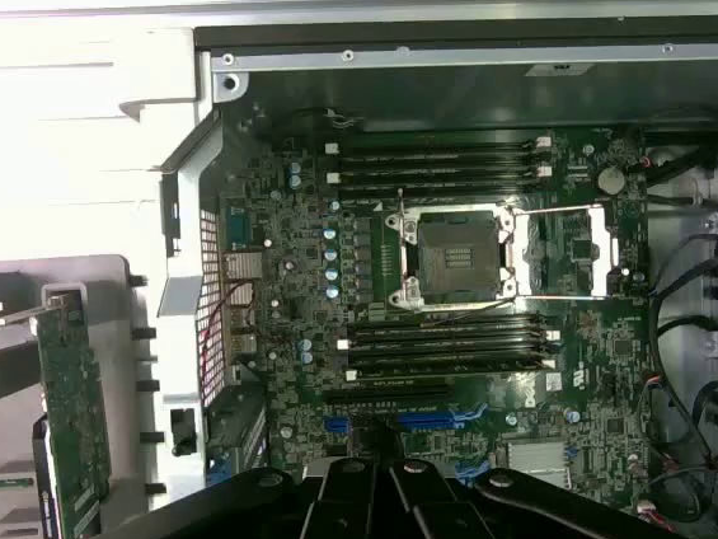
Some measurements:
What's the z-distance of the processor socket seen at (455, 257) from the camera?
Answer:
36.0 centimeters
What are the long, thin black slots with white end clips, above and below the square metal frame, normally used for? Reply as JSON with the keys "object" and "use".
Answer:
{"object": "memory slots", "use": "holding RAM modules and connecting them to the computer"}
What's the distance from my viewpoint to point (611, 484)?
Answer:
37.1 centimeters
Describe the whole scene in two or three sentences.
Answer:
An open computer case is seen from above, with a green circuit board full of slots, chips and connectors inside it. Black cables run along the right side, and a separate green circuit board sits to the left of the case. The dark gripper reaches in from the bottom edge of the photo.
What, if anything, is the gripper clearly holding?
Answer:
Nothing that can be clearly seen
